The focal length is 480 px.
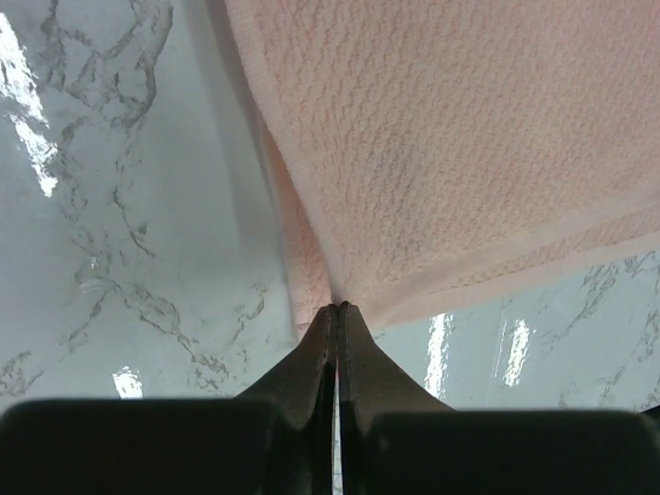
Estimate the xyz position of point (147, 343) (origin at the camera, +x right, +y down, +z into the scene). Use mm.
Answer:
(-63, 33, 164)

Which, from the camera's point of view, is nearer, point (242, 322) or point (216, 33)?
point (216, 33)

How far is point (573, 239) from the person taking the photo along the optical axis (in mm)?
206

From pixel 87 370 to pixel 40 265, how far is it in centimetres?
4.2

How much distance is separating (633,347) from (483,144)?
7.71 inches

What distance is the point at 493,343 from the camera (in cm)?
22.8

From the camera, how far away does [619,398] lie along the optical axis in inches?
11.83

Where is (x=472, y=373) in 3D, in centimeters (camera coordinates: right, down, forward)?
(7.2, 6.3, 23.4)

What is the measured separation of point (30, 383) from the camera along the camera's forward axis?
0.156 m

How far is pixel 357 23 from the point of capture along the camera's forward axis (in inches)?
5.32

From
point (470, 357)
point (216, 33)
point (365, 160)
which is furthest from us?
point (470, 357)

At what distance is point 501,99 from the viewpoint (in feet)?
0.528

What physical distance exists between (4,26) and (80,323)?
0.282ft

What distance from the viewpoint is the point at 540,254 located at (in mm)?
203

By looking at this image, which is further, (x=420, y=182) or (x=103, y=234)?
(x=420, y=182)

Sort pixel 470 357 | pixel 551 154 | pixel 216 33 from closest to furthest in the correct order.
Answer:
pixel 216 33 < pixel 551 154 < pixel 470 357

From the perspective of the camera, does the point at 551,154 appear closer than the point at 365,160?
No

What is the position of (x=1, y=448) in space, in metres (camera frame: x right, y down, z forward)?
(-0.022, 0.014, 0.032)

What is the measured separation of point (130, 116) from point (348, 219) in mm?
73

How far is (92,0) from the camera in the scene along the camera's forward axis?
11.6cm

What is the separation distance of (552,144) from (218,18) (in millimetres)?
125

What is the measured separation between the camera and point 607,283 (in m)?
0.239

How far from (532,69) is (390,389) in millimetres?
129
